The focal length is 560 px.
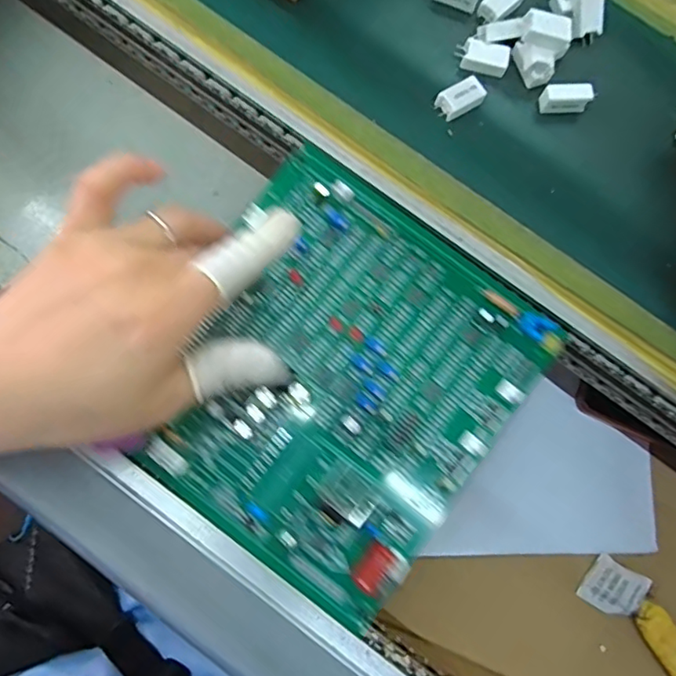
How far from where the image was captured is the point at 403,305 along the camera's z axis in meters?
0.302

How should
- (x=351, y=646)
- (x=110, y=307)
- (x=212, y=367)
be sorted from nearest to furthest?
(x=110, y=307) < (x=212, y=367) < (x=351, y=646)

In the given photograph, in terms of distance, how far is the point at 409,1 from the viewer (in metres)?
0.327

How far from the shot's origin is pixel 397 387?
0.294 m

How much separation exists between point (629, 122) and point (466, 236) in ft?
0.394

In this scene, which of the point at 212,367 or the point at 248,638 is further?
the point at 248,638

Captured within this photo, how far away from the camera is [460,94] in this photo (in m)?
0.307

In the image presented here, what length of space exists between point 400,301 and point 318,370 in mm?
58

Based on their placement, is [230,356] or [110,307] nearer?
[110,307]

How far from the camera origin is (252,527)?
0.280m

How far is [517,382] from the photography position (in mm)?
297

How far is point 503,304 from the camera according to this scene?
0.298 metres

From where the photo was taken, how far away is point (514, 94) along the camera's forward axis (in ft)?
1.051

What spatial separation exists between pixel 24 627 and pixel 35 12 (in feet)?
1.493

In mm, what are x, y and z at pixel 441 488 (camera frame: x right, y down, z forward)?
(52, 77, 286)

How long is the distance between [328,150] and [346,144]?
1.0cm

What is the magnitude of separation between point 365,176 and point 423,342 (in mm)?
97

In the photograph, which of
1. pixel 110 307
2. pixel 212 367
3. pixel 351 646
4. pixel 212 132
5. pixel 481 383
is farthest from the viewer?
pixel 212 132

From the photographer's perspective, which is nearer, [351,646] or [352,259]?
[351,646]

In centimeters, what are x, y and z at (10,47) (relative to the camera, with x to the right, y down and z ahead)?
(-25.6, -22.7, 43.9)

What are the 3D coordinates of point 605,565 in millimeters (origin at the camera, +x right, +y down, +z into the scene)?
(178, 152, 374)

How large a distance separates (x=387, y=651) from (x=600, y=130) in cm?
30.2

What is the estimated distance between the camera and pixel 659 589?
0.449 meters
